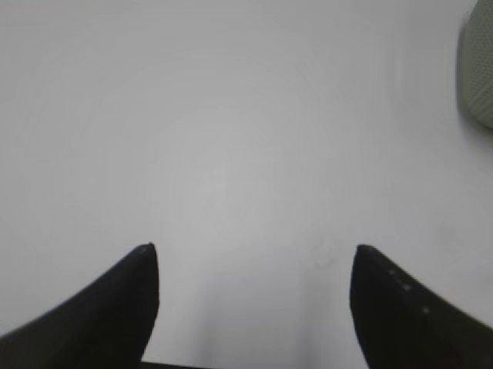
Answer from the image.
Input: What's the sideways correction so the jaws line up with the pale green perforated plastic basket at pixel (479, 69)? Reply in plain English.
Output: To be in line with the pale green perforated plastic basket at pixel (479, 69), the fingertips should slide 19.7 cm right.
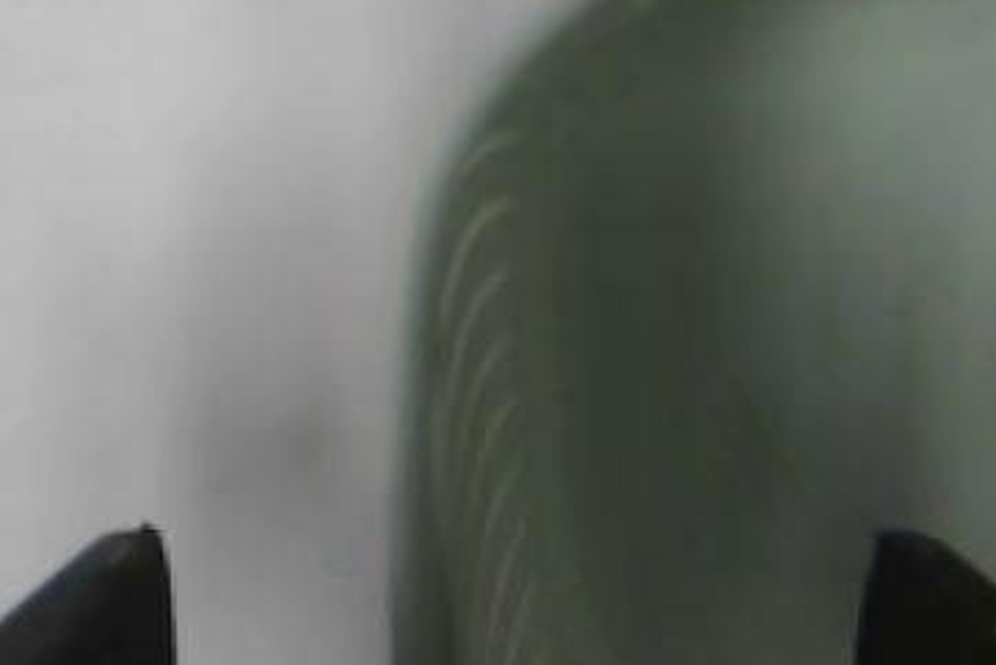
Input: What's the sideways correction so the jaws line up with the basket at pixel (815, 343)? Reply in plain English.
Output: To be in line with the basket at pixel (815, 343), the fingertips should slide 4.7 cm right.
